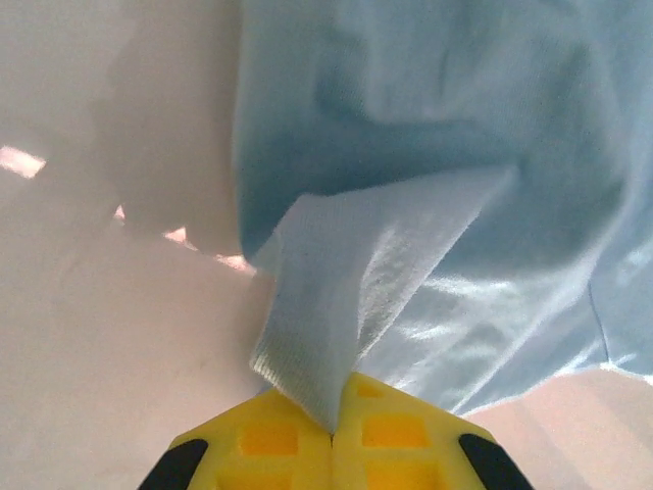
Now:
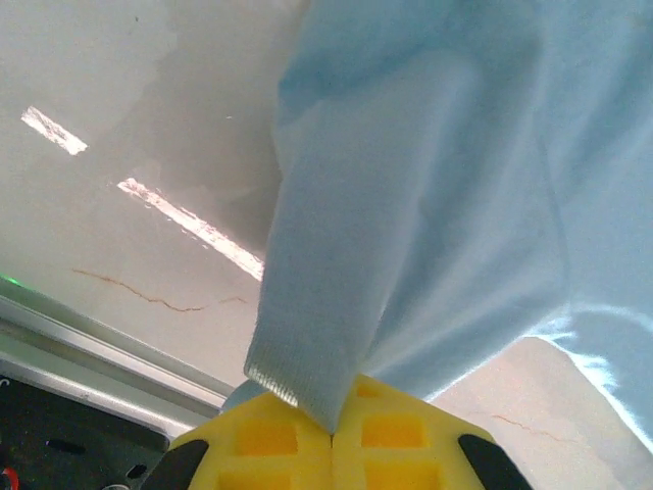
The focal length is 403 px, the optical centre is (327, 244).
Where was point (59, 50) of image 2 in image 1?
out of view
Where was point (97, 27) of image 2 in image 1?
out of view
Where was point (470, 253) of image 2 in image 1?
hidden
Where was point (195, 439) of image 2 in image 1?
on the gripper
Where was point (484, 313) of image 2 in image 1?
hidden
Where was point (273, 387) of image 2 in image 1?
moved
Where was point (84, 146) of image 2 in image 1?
out of view
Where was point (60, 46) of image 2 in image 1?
out of view
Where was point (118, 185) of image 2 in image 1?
out of view
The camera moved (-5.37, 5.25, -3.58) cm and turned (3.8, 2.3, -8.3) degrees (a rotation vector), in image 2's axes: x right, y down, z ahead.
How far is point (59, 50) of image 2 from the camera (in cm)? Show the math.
Match in image 1: out of view, so can't triangulate
Depth by eye ≈ 11.3 cm
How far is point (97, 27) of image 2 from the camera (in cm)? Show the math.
Match in image 1: out of view, so can't triangulate
Depth by eye ≈ 11.2 cm
